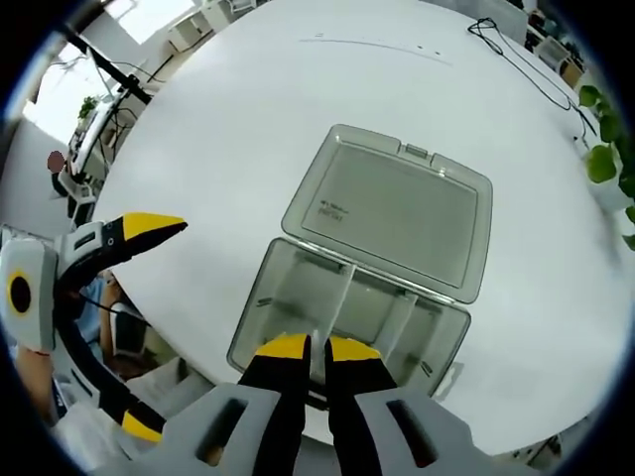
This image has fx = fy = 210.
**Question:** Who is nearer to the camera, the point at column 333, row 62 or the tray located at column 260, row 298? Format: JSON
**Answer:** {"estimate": "tray located at column 260, row 298"}

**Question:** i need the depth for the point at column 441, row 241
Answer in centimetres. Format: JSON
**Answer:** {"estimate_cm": 15.0}

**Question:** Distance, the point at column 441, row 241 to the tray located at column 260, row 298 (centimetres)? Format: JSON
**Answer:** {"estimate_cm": 15.3}

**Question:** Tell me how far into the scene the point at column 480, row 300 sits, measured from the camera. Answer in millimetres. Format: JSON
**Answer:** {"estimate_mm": 152}

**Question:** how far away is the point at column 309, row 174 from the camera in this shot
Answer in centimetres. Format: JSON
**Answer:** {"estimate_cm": 16.9}

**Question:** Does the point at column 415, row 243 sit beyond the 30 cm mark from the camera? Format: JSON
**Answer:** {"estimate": false}

